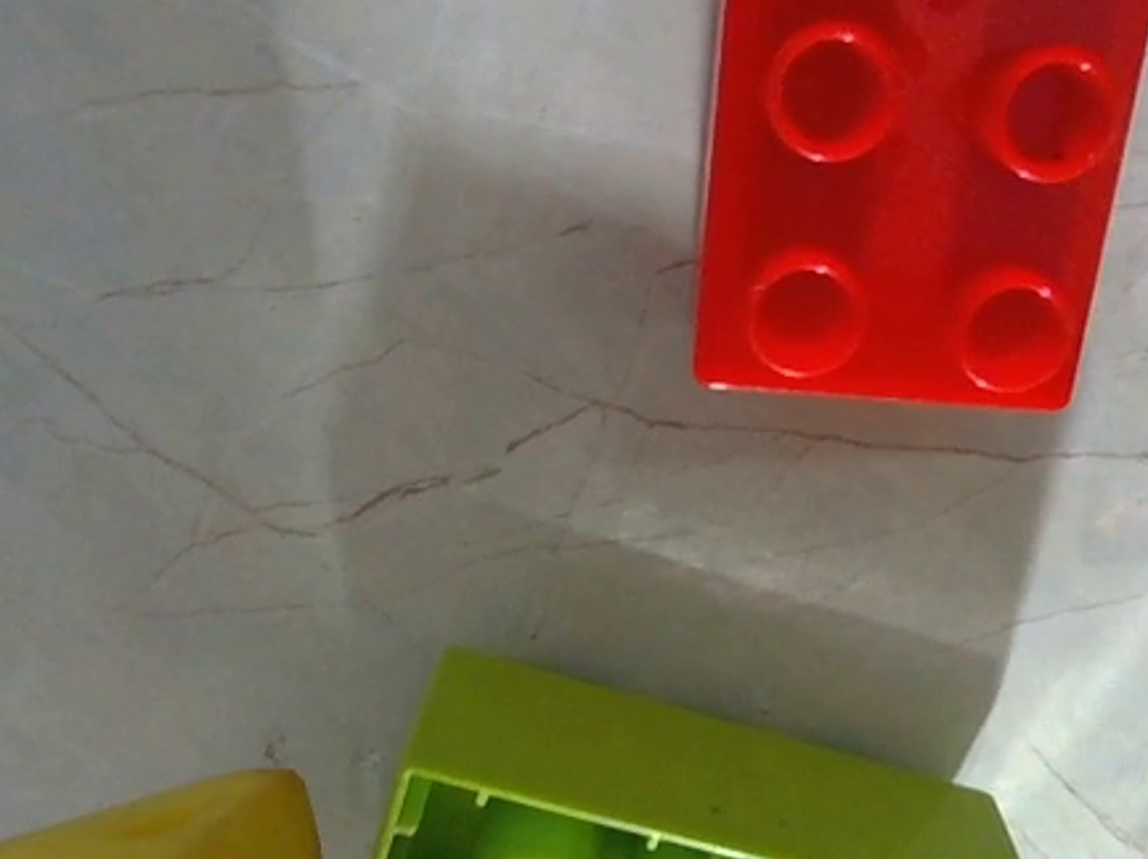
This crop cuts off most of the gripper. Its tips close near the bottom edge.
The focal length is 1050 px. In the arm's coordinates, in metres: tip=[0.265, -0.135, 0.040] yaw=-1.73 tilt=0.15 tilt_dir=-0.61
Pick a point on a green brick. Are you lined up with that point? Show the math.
Green brick: at (693, 857)
Going straight down, the gripper lands at: (727, 749)
Gap right in the image ~ -0.004 m
Gap up in the image ~ -0.010 m
Image right, in the arm's axes = (cos(yaw), sin(yaw)) = (cos(-1.73), sin(-1.73)) = (-0.159, -0.987)
Image up, in the arm's axes = (-sin(yaw), cos(yaw)) = (0.987, -0.159)
Move = gap right * image right + gap up * image up = -0.004 * (-0.159, -0.987) + (-0.010) * (0.987, -0.159) = (-0.009, 0.006) m
Goal = tip + move = (0.265, -0.135) + (-0.009, 0.006) = (0.256, -0.129) m
Length of the move = sqrt((-0.009)**2 + 0.006**2) = 0.011 m
Lined up (within 0.02 m)? 0.011 < 0.02, so yes
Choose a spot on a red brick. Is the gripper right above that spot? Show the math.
Red brick: at (942, 86)
Going straight down, the gripper lands at: (727, 749)
Gap right in the image ~ 0.015 m
Gap up in the image ~ 0.062 m
Image right, in the arm's axes = (cos(yaw), sin(yaw)) = (cos(-1.73), sin(-1.73)) = (-0.159, -0.987)
Image up, in the arm's axes = (-sin(yaw), cos(yaw)) = (0.987, -0.159)
Move = gap right * image right + gap up * image up = 0.015 * (-0.159, -0.987) + 0.062 * (0.987, -0.159) = (0.059, -0.025) m
Goal = tip + move = (0.265, -0.135) + (0.059, -0.025) = (0.324, -0.160) m
Length of the move = sqrt(0.059**2 + (-0.025)**2) = 0.064 m
Lined up (within 0.02 m)? 0.064 >= 0.02, so no
